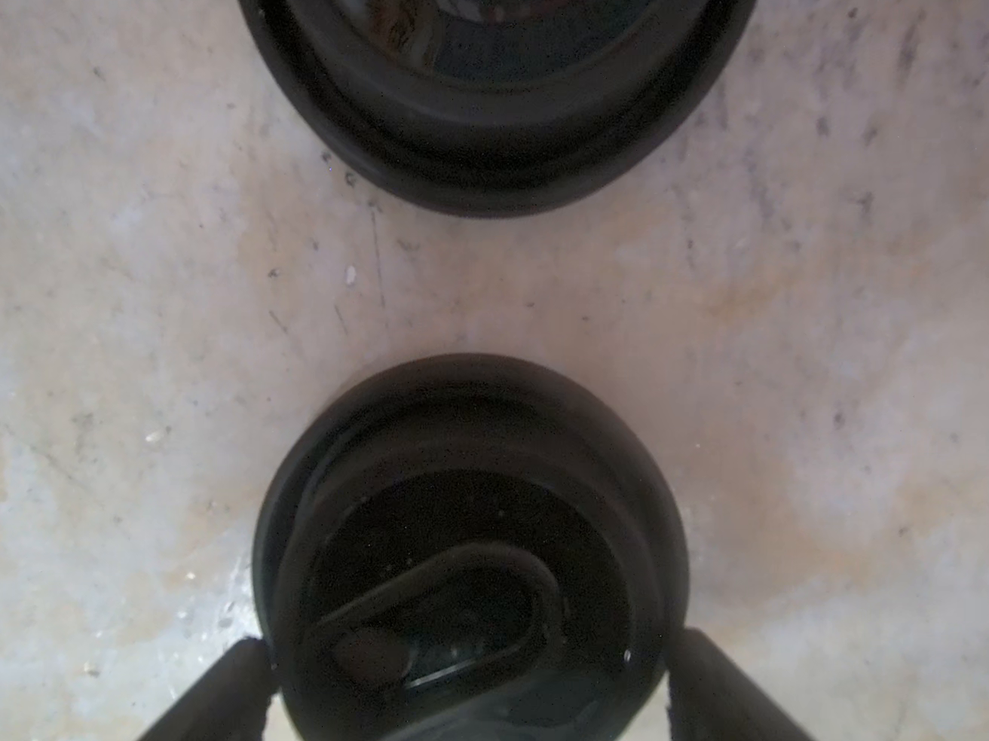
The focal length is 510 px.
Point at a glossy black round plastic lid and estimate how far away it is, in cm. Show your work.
Pixel: (481, 647)
Edge pixels: (267, 637), (677, 516)
Size in the image = √((677 − 267)² + (637 − 516)²) = 427 px
Actual size ≈ 8.4 cm
Distance from the camera = focal length × actual size ÷ size in the image = 510 × 8.4 ÷ 427 = 10.0 cm
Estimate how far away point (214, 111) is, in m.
0.096
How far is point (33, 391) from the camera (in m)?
0.108
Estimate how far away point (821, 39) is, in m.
0.092
